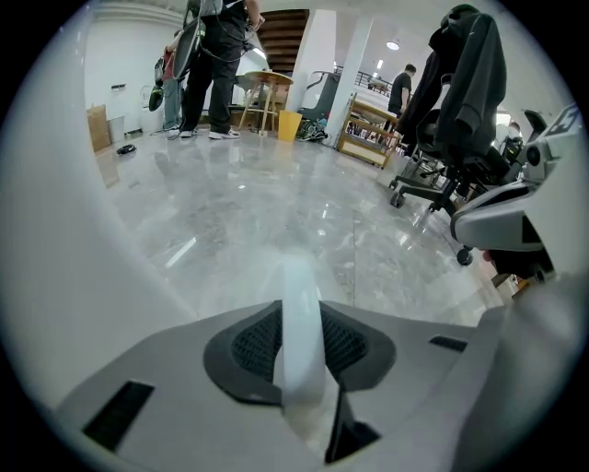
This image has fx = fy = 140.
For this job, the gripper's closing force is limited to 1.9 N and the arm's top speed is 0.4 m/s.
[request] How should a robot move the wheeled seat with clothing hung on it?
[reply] Push it slowly and steadily so it rolls without tipping and the clothing doesn't slip off or catch in the wheels.
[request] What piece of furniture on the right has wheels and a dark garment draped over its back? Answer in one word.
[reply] Chair
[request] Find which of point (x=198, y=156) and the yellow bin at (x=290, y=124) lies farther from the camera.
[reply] I'd go with the yellow bin at (x=290, y=124).
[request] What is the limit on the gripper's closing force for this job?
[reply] The gripper's closing force is limited to 1.9 N.
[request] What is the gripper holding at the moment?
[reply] The gripper does not appear to be holding anything.
